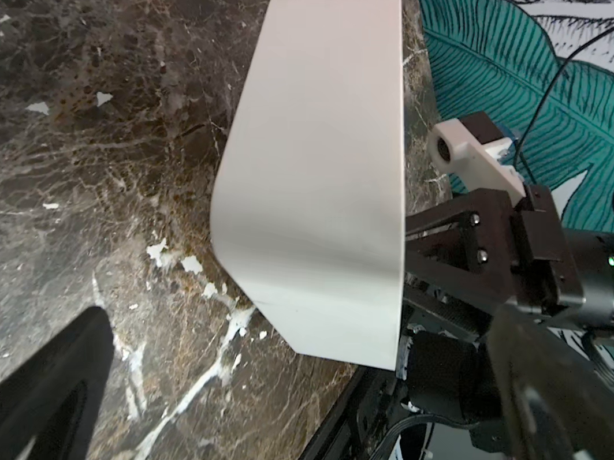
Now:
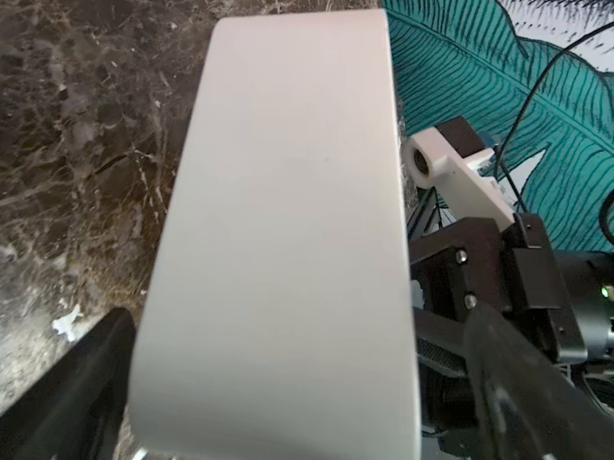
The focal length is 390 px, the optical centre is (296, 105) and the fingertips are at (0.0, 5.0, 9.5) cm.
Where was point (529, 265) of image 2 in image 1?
[535, 225]
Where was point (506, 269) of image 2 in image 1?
[515, 230]
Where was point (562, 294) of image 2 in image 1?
[565, 251]
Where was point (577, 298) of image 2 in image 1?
[585, 266]
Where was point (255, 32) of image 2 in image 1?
[298, 5]
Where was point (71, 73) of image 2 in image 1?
[169, 54]
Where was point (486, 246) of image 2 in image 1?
[497, 211]
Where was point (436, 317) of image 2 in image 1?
[449, 267]
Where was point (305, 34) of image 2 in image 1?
[335, 7]
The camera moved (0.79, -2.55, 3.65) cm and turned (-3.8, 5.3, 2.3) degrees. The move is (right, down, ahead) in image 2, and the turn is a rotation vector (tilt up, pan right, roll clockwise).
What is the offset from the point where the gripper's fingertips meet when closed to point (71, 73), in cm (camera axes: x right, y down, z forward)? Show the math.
Same point in image 1: (169, 54)
Lens distortion: small
With the camera's turn undone = (169, 54) rotated by (3.8, -5.3, -2.3) degrees = (123, 31)
Disparity in x = 123 - 71 = 52 px
Pixels from centre = 123 - 296 = -173 px
Depth = (focal length × move right - pixels from centre × move ahead) / disparity = (390 × 0.79 - (-173) × 3.65) / 52 = (308.1 - (-631.45)) / 52 = 939.55 / 52 = 18.1 cm
Right of the camera = (x - centre x) × depth / focal length = (71 - 296) × 18.1 / 390 = -10.4 cm
Down from the camera = (y - centre y) × depth / focal length = (73 - 105) × 18.1 / 390 = -1.5 cm
Offset = (right, down, depth) - fingertips = (-10.4, -1.5, 18.1) - (0.0, 5.0, 9.5) = (-10.4, -6.5, 8.6) cm
Between the fingers? no
